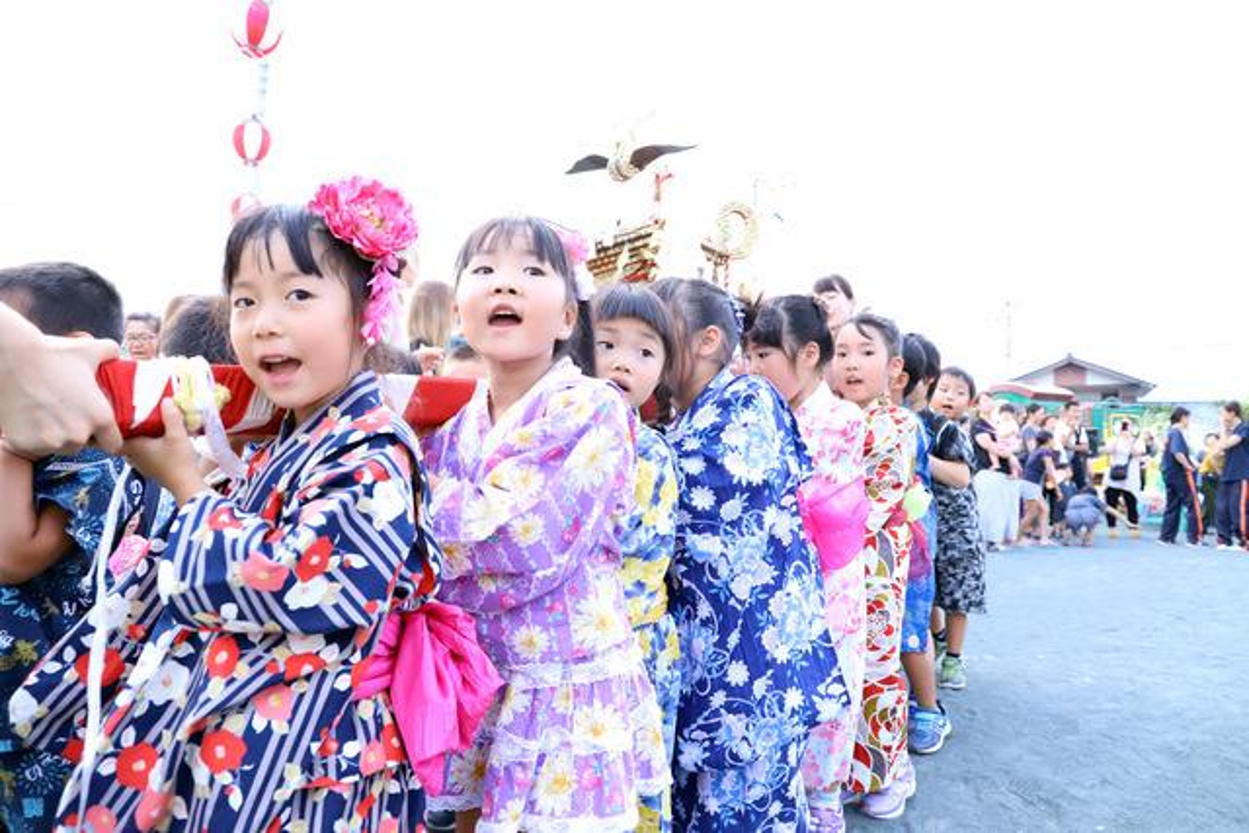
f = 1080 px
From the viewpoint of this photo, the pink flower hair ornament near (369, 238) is 141 cm away.
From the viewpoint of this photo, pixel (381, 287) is 145 cm away.
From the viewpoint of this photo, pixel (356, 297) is 145 cm away.
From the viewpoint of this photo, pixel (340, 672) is 134 cm away.
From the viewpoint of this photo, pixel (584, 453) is 165 cm away.
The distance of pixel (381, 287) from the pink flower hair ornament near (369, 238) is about 7 cm.
